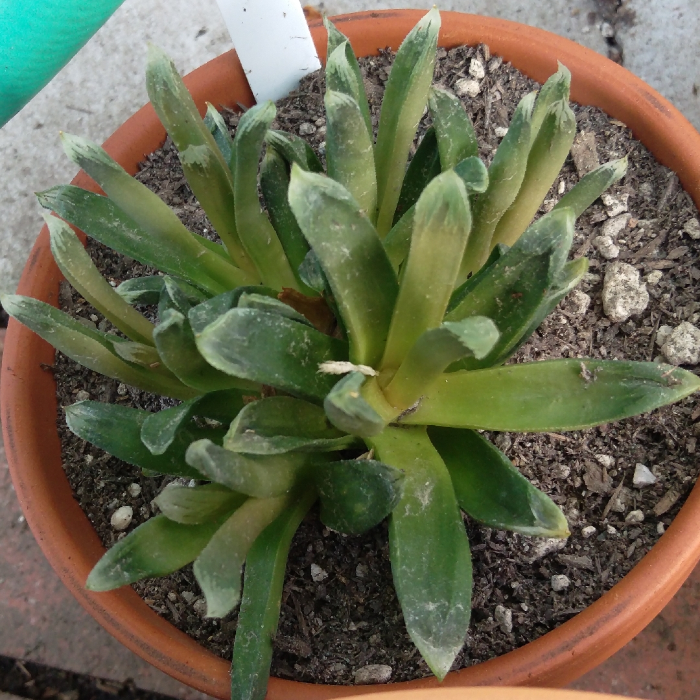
Estimate the distance that separates the small gravel stone @ (623, 292) and point (521, 279).
[A] 7.9 cm
[B] 17.2 cm
A
Report the depth value at the small gravel stone @ (623, 292).
[A] 76.6 cm
[B] 16.2 cm
[C] 27.2 cm
[D] 45.7 cm
C
Depth to the green succulent leaf @ (427, 548), please.
[A] 10.0 cm
[B] 20.6 cm
B
